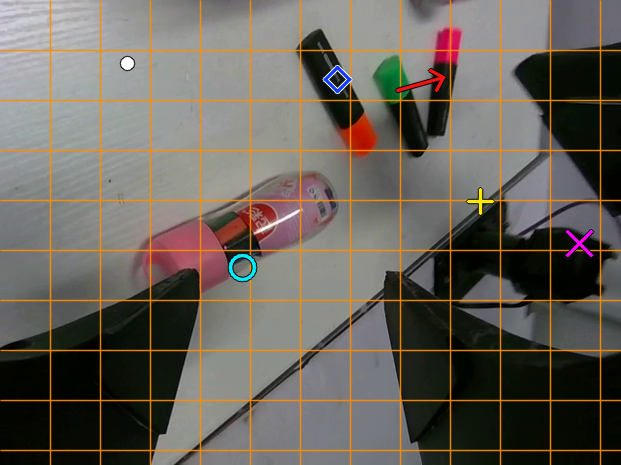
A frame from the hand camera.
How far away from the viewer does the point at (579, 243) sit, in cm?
42.7 centimeters
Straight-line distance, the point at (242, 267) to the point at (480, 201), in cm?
42.2 centimeters
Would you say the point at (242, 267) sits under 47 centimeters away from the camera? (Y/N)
Y
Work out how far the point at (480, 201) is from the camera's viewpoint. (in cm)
53.9 centimeters
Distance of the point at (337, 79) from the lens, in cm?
28.9 centimeters
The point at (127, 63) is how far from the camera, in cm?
20.5 centimeters
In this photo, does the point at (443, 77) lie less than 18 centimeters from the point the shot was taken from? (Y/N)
N
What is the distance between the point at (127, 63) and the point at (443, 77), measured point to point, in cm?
30.7 centimeters
